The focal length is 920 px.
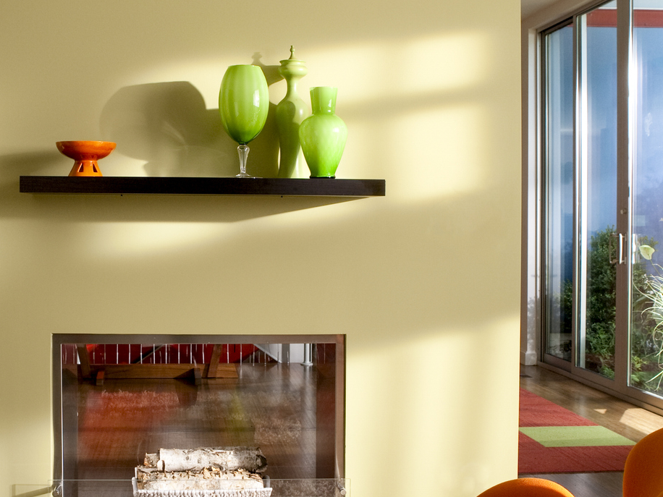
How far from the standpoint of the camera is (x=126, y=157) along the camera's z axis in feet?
9.45

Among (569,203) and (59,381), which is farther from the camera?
(569,203)

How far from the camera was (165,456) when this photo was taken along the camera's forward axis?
299 cm

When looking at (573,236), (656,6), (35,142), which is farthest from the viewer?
(573,236)

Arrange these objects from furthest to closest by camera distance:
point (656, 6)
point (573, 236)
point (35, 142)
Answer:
1. point (573, 236)
2. point (656, 6)
3. point (35, 142)

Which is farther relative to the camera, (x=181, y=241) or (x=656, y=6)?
(x=656, y=6)

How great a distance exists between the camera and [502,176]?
3.09m

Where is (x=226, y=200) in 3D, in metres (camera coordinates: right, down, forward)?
(-0.34, -0.16, 2.94)

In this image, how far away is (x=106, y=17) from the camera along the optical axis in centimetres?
285

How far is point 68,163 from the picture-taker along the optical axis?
285cm

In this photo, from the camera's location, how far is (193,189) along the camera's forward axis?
2743mm

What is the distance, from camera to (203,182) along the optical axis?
8.99 feet

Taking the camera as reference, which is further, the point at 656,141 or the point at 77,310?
the point at 656,141

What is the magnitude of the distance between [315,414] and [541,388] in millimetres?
3584

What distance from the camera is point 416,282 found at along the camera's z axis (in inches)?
120

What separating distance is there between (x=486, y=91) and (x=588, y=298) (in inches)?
148

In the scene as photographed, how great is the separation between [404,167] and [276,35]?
589 mm

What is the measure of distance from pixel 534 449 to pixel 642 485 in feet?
9.18

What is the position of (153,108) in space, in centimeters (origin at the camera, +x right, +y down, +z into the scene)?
(-57, -44, 288)

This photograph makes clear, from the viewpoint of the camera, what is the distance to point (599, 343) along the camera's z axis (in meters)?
6.39

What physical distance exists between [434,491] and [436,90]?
1.29m

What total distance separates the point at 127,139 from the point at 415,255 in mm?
997

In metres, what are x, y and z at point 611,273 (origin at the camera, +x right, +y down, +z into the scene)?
(1.76, 0.16, 6.25)
